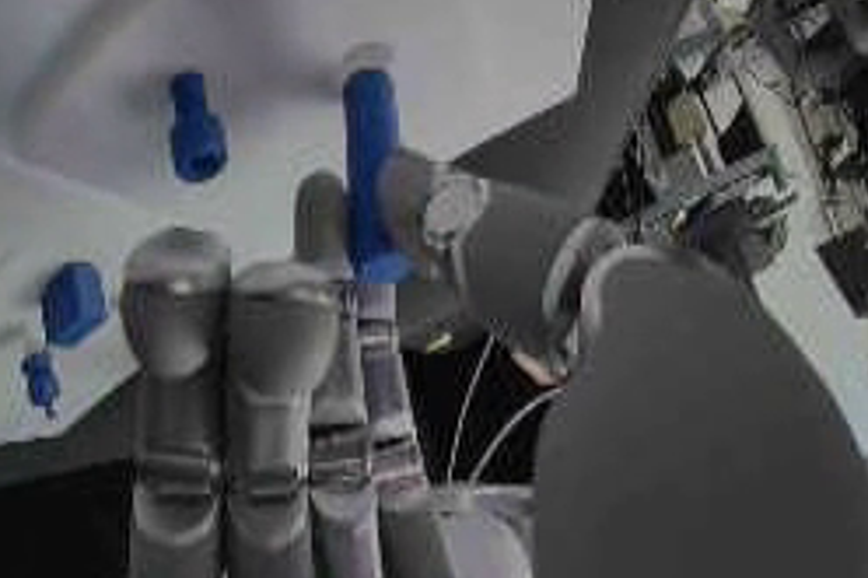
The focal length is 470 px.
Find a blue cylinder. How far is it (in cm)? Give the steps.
Pixel: (194, 141)
Endpoints: (197, 71), (197, 180)
Apparent size = 180 − 71 = 109 px
Real size ≈ 2.2 cm
Distance from the camera = focal length × real size / apparent size = 470 × 2.2 / 109 = 9.5 cm
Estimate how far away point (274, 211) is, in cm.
18.6
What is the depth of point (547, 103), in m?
0.22
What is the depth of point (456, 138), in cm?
21.2
